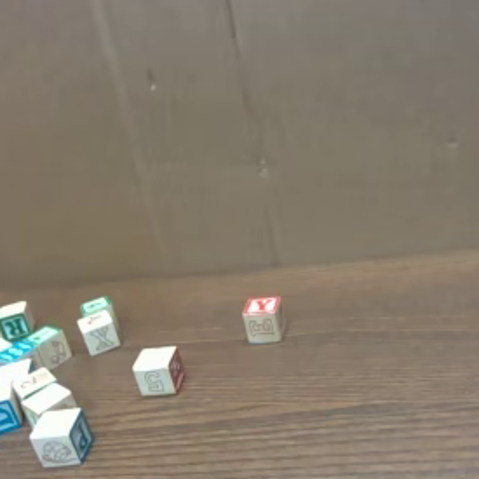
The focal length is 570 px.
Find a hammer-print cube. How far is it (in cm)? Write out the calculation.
Position in the image: (263, 314)
Opposite edges: (263, 298), (263, 342)
Span in pixels = 342 - 298 = 44 px
Actual span ≈ 3.9 cm
Depth = focal length * actual span / span in pixels = 570 * 3.9 / 44 = 50.5 cm
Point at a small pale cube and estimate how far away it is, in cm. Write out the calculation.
Position in the image: (61, 438)
Opposite edges: (32, 440), (91, 435)
Span in pixels = sqrt((91 - 32)^2 + (440 - 435)^2) = 59 px
Actual span ≈ 4.1 cm
Depth = focal length * actual span / span in pixels = 570 * 4.1 / 59 = 39.6 cm
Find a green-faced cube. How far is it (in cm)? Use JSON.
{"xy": [16, 321], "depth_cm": 61.3}
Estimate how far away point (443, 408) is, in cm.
37.9
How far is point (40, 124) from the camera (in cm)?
65.9
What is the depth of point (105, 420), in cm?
44.9
